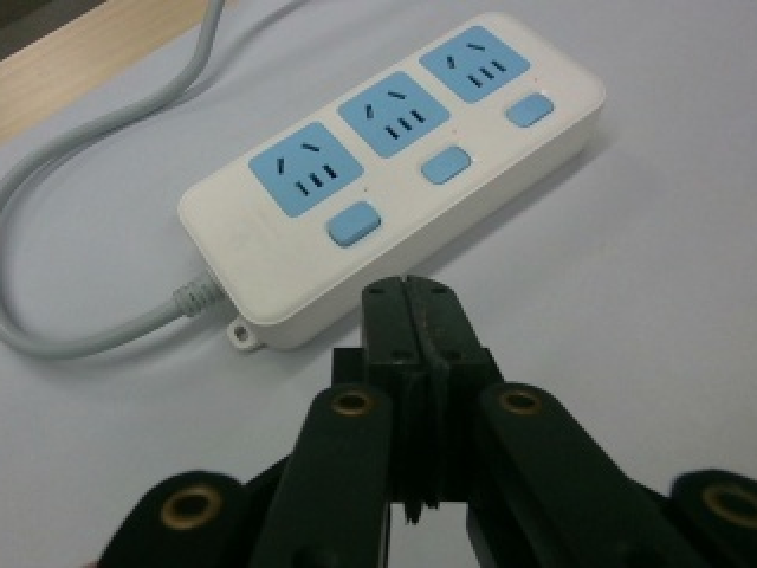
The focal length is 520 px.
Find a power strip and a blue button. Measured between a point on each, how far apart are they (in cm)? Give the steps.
Power strip: pixel (315, 218), depth: about 18.7 cm
Blue button: pixel (356, 221), depth: about 18.3 cm
Difference in the image plane: about 1.5 cm
Depth difference = 18.7 - 18.3 = 0.4 cm
Total distance = sqrt(difference in the image plane^2 + depth difference^2) = sqrt(1.5^2 + 0.4^2) = 1.6 cm
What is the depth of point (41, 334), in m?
0.21
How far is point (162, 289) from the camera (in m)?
0.21
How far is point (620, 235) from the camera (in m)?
0.21
